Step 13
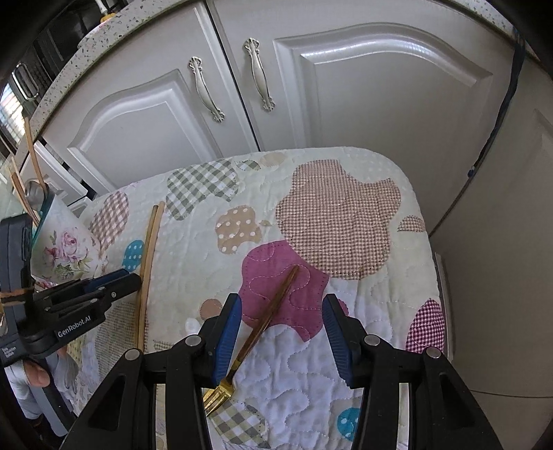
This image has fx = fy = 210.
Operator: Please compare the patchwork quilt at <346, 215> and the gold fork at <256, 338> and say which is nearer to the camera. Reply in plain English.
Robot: The gold fork is nearer.
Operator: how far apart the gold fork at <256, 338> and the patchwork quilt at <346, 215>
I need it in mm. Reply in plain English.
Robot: About 128 millimetres, straight-line.
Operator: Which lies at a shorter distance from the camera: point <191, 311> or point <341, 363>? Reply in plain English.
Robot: Point <341, 363>, by the look of it.
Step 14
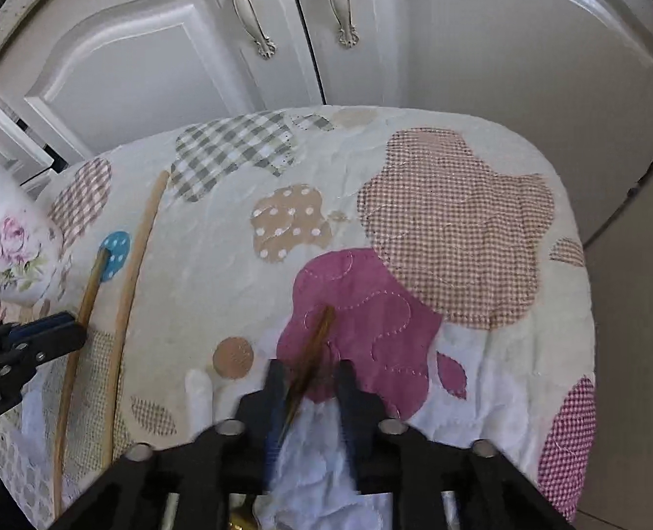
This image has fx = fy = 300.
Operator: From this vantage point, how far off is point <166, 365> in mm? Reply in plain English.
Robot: The depth is 141 millimetres.
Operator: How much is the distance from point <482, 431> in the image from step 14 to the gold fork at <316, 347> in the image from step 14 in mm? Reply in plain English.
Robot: roughly 87 millimetres
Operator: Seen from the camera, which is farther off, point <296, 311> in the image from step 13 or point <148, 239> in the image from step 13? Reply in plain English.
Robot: It would be point <148, 239> in the image from step 13.
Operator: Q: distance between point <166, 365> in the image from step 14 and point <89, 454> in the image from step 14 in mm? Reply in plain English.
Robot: That's roughly 94 millimetres.
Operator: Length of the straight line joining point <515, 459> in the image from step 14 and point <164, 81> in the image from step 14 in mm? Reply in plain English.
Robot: It comes to 409 millimetres.
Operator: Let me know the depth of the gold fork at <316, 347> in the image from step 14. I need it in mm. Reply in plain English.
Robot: 135 millimetres or so.
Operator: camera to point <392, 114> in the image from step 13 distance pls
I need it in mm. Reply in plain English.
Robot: The depth is 232 millimetres.
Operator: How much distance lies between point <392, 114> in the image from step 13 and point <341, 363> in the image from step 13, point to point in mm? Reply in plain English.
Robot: They're about 314 millimetres apart.
